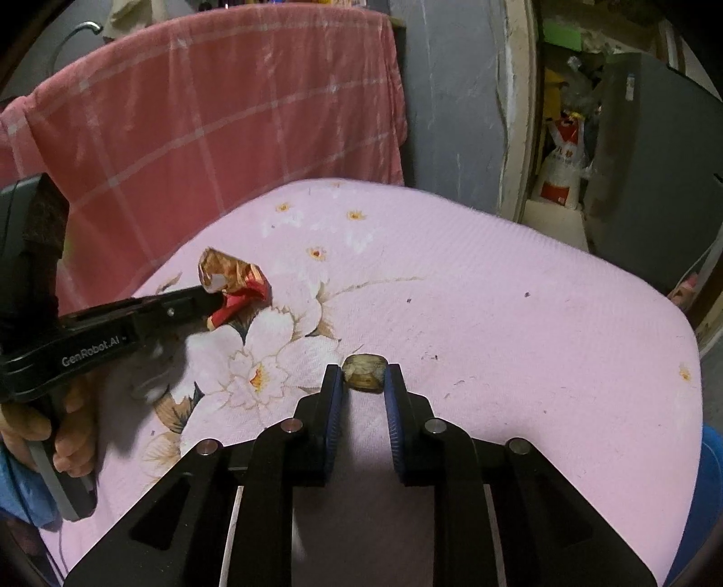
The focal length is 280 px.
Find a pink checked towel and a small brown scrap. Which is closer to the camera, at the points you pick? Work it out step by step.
Pink checked towel: pixel (204, 113), depth ~ 20.0 cm
Small brown scrap: pixel (364, 368), depth ~ 12.2 cm
Depths: 12.2 < 20.0
Closer: small brown scrap
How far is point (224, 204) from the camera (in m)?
0.28
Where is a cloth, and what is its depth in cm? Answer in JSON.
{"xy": [497, 316], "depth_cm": 13.6}
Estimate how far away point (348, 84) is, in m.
0.32
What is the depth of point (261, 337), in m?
0.15
